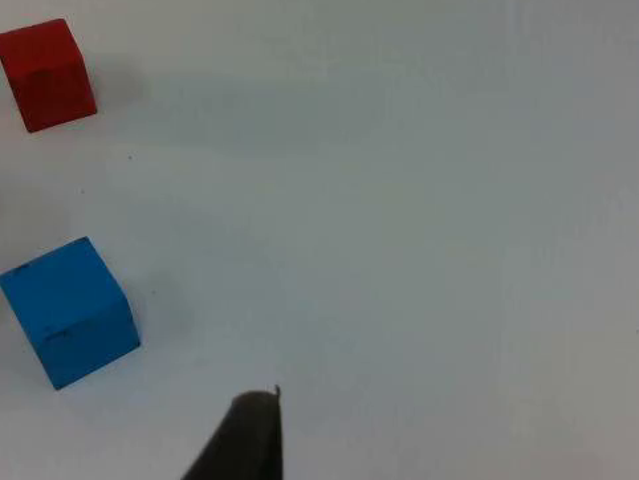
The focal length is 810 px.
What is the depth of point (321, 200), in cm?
51.4
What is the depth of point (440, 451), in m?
0.406
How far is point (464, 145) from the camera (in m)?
0.547
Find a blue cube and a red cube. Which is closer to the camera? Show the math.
Blue cube: at (68, 309), depth ≈ 40.2 cm
Red cube: at (44, 73), depth ≈ 52.3 cm
Comparison: 40.2 < 52.3
Closer to the camera: blue cube
